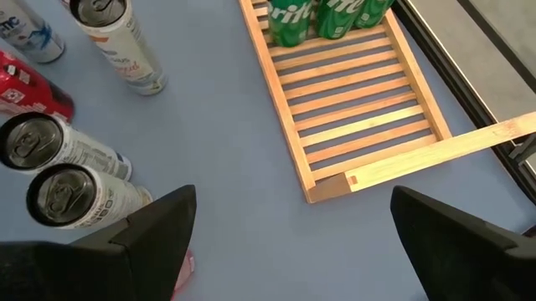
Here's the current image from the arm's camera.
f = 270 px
Which way, left or right, should you tell someone standing behind the camera and facing the same way to turn so the red can at (30, 94) is straight ahead? left
If the red can at (30, 94) is the target, is a rightward correction in the camera view the wrong move? yes
